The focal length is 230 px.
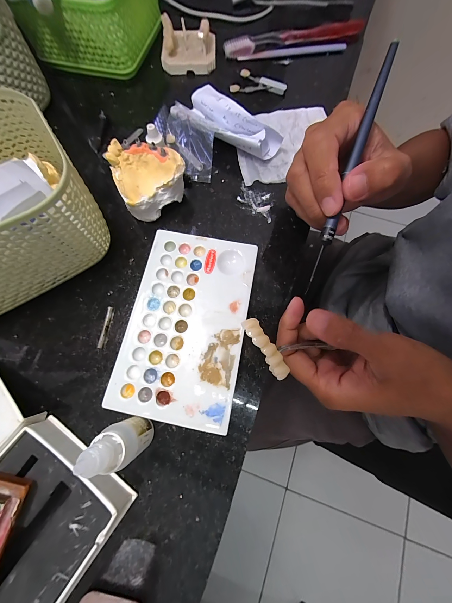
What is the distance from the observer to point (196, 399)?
0.173m

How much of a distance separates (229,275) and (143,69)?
0.305 m

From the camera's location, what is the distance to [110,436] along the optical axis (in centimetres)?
13.1

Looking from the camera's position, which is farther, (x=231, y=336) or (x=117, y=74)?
(x=117, y=74)

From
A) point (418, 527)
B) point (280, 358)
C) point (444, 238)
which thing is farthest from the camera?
point (418, 527)

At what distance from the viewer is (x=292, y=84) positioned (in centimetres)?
28.2

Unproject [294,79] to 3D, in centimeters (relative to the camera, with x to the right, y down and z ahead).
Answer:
(8.4, -27.3, 28.7)

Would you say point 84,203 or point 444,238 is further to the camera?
point 444,238

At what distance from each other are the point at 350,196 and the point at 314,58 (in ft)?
0.969

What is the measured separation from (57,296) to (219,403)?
170 mm

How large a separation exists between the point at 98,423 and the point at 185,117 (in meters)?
0.294

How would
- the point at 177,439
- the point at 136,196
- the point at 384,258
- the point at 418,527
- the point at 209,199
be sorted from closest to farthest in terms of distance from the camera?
the point at 177,439 → the point at 136,196 → the point at 209,199 → the point at 384,258 → the point at 418,527

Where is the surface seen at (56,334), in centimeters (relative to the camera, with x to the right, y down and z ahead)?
(-14.3, 2.8, 19.8)

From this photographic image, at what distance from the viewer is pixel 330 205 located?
147 millimetres

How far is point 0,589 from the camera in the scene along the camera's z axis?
0.132 m

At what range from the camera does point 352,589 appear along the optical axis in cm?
81.8

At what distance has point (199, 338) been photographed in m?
0.186

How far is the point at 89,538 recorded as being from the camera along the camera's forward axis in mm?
139

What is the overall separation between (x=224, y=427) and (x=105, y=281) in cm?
16.0

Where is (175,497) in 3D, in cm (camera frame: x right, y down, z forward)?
(-3.5, 13.7, 16.4)

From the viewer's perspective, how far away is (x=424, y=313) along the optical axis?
24.1 cm

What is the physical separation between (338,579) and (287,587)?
0.644 feet

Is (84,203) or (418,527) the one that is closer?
(84,203)
